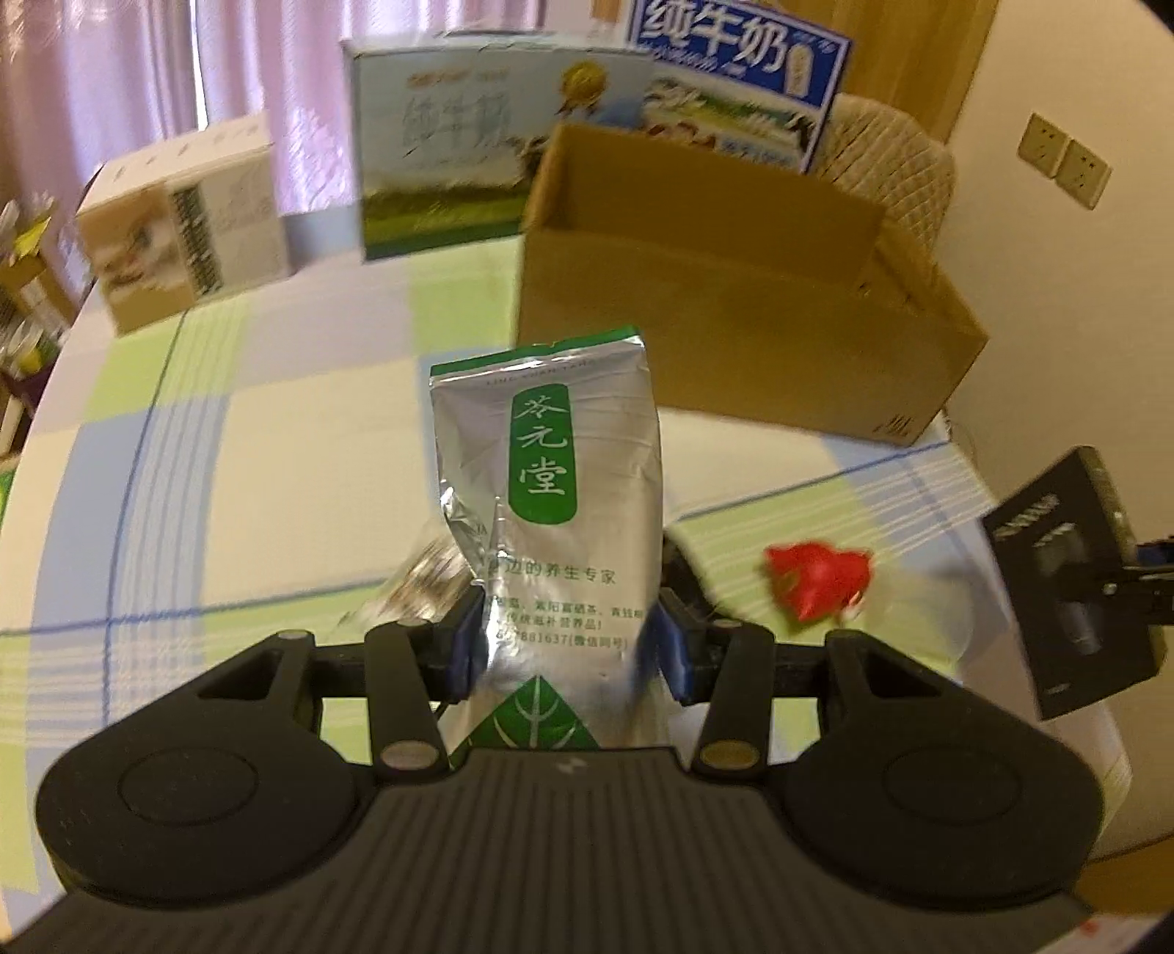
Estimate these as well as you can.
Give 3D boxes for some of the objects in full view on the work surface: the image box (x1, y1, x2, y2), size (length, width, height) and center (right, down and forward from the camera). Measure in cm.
- red plastic object: [765, 542, 872, 624], [6.8, 4.2, 4.0], [13.2, 6.7, 29.1] cm

